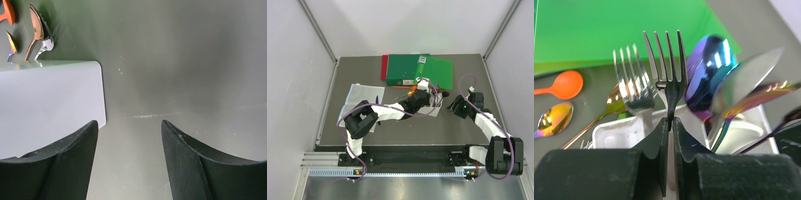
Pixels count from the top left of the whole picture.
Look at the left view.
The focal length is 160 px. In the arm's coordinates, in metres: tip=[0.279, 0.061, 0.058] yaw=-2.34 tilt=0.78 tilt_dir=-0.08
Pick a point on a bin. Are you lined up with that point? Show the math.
Bin: pixel (50, 104)
Going straight down, the gripper lands at: (152, 108)
Offset right in the picture ≈ -0.068 m
Offset up in the picture ≈ 0.015 m
Picture right, in the arm's axes = (cos(yaw), sin(yaw)) = (cos(-2.34), sin(-2.34)) = (-0.696, -0.718)
Picture up, in the arm's axes = (-sin(yaw), cos(yaw)) = (0.718, -0.696)
Move = offset right × picture right + offset up × picture up = -0.068 × (-0.696, -0.718) + 0.015 × (0.718, -0.696) = (0.058, 0.038) m
Goal = tip + move = (0.279, 0.061) + (0.058, 0.038) = (0.337, 0.099) m
Length of the move = √(0.058² + 0.038²) = 0.069 m
Lined up (within 0.02 m)? 0.069 ≥ 0.02, so no
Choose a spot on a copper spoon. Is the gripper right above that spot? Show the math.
Copper spoon: pixel (36, 31)
Going straight down, the gripper lands at: (152, 108)
Offset right in the picture ≈ -0.184 m
Offset up in the picture ≈ 0.091 m
Picture right, in the arm's axes = (cos(yaw), sin(yaw)) = (cos(-2.34), sin(-2.34)) = (-0.696, -0.718)
Picture up, in the arm's axes = (-sin(yaw), cos(yaw)) = (0.718, -0.696)
Move = offset right × picture right + offset up × picture up = -0.184 × (-0.696, -0.718) + 0.091 × (0.718, -0.696) = (0.193, 0.069) m
Goal = tip + move = (0.279, 0.061) + (0.193, 0.069) = (0.472, 0.130) m
Length of the move = √(0.193² + 0.069²) = 0.205 m
Lined up (within 0.02 m)? 0.205 ≥ 0.02, so no
